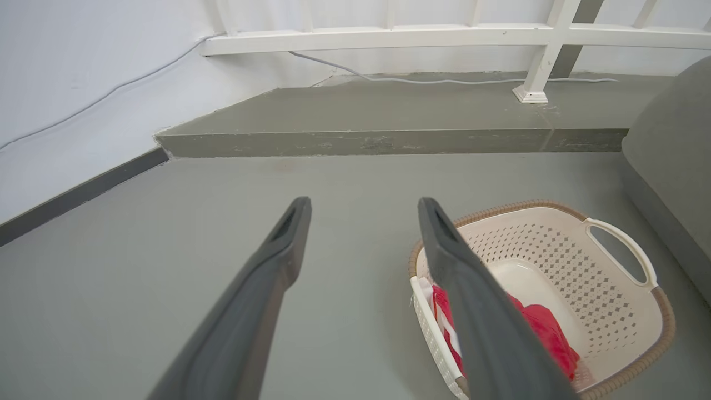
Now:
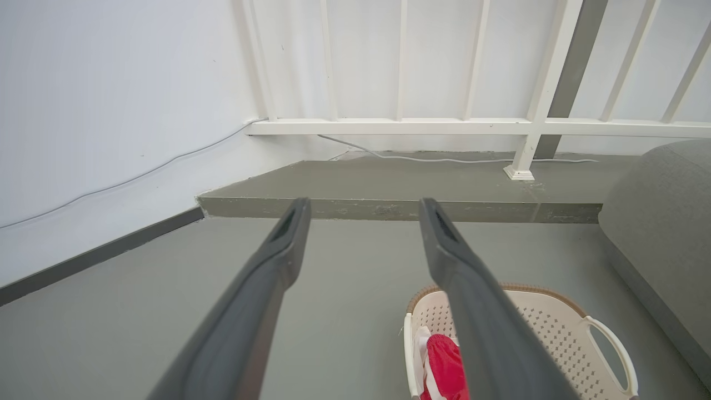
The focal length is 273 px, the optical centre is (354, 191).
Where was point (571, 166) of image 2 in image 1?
[589, 86]
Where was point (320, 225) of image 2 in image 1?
[302, 163]
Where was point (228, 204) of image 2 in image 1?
[193, 142]
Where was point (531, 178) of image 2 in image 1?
[544, 100]
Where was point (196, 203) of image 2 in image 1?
[156, 143]
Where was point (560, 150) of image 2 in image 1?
[576, 68]
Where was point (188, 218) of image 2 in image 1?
[150, 160]
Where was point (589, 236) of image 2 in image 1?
[603, 166]
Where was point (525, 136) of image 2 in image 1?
[543, 48]
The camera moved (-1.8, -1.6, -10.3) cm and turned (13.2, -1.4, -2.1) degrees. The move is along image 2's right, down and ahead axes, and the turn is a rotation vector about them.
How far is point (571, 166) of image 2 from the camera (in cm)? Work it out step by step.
In image 1: (589, 86)
Lens distortion: too large to triangulate
Depth ≈ 92.2 cm
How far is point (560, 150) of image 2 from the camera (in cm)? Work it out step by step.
In image 1: (576, 68)
Lens distortion: too large to triangulate
Depth ≈ 102.1 cm
